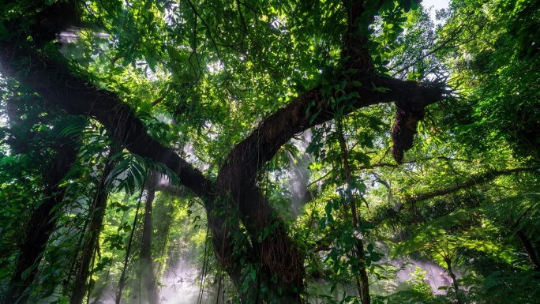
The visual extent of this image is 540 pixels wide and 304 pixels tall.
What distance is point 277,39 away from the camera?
2.68 meters

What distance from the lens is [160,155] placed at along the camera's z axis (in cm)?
295

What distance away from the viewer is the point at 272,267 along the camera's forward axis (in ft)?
8.12

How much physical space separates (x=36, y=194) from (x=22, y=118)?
45.0 inches

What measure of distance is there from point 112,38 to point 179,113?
1173mm

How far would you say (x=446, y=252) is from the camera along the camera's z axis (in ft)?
11.8

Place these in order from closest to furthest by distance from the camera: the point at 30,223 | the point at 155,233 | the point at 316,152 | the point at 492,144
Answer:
the point at 316,152 → the point at 30,223 → the point at 492,144 → the point at 155,233

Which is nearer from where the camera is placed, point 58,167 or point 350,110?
point 350,110

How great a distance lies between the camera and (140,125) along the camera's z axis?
2.81 meters

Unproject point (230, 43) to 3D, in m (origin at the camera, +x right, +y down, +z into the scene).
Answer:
(-0.43, -1.18, 2.61)

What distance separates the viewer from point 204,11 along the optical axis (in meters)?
2.73

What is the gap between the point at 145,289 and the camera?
6.21 metres

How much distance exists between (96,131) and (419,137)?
12.7 ft

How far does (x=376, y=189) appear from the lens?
203 inches

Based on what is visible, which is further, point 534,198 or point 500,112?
point 500,112

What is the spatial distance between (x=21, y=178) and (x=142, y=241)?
206 cm

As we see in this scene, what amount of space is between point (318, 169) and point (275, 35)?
1584 millimetres

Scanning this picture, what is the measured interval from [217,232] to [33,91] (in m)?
2.61

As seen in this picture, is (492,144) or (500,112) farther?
(492,144)

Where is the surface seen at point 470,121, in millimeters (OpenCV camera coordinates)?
(2741, -409, 3254)

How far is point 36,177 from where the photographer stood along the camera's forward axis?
292cm

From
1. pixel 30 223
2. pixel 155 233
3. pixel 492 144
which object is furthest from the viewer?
pixel 155 233

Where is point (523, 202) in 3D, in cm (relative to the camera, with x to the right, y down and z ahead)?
(252, 50, 236)
